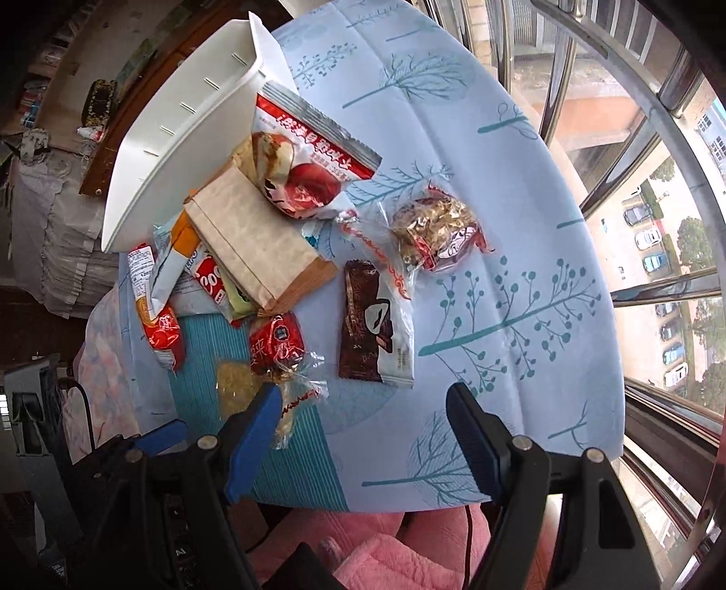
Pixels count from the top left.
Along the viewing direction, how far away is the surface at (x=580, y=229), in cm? 13.7 cm
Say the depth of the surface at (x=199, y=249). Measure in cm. 20.6 cm
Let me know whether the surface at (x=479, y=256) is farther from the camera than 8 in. no
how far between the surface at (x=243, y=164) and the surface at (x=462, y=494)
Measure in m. 0.318 m
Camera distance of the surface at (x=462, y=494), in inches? 6.3 in
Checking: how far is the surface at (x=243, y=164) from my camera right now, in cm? 20.2 cm
